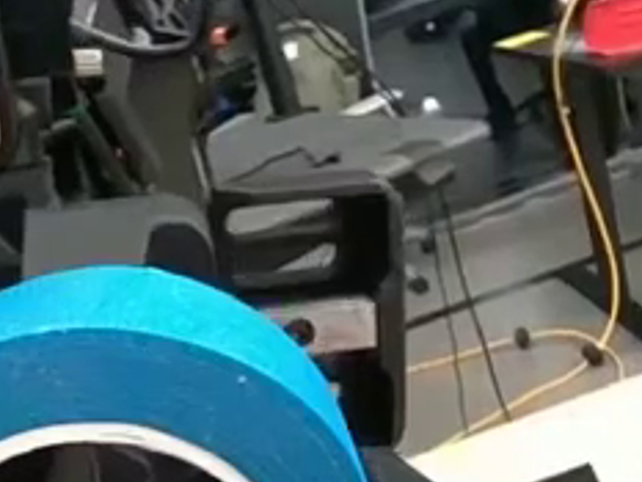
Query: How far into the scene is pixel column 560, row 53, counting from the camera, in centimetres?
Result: Close to 228 centimetres.
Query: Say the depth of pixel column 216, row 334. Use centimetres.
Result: The camera is 9 centimetres from pixel column 216, row 334.
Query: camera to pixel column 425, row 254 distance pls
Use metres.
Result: The camera is 3.37 metres from pixel column 425, row 254.
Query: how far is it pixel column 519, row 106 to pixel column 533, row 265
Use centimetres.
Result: The distance is about 88 centimetres.
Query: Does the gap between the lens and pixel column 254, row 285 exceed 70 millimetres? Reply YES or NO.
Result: YES
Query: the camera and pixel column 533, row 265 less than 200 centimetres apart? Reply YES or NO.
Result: NO
